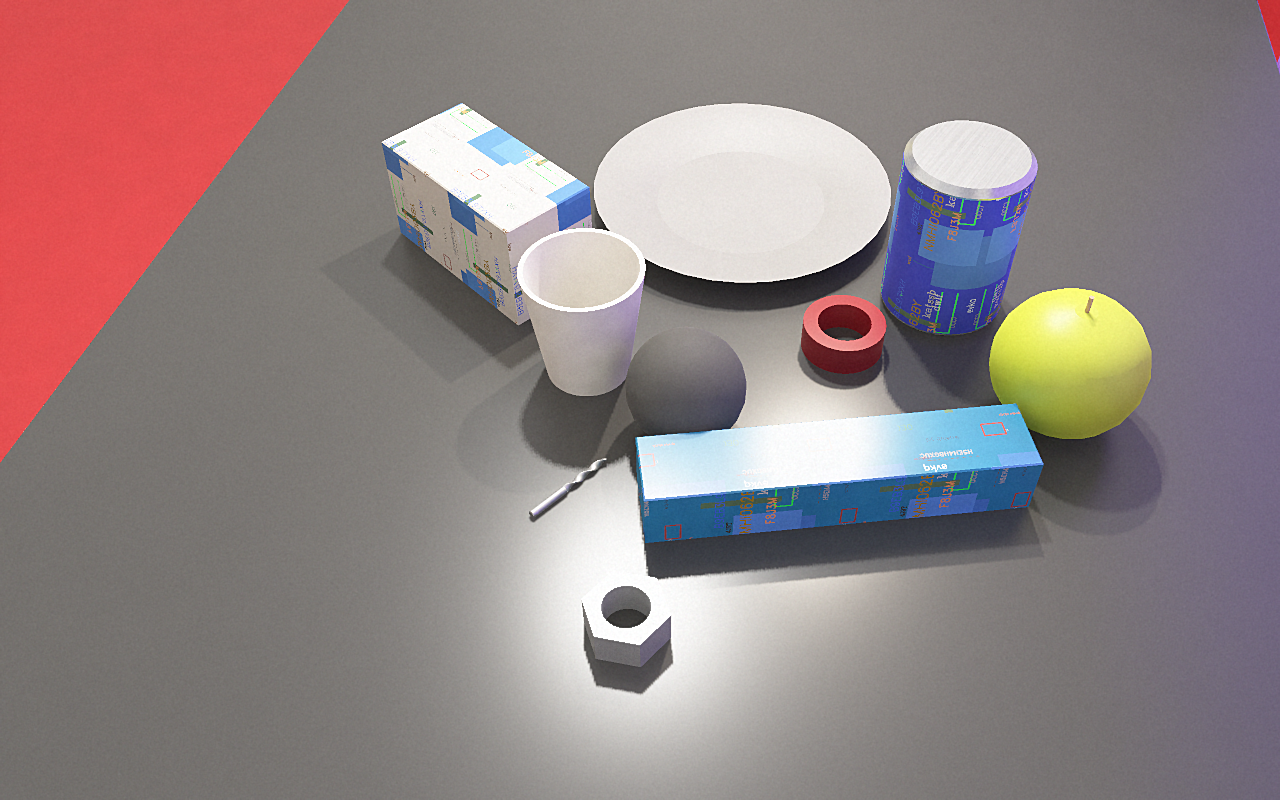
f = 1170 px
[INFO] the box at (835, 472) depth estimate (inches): 23
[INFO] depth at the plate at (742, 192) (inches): 32
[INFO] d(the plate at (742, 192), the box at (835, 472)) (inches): 11
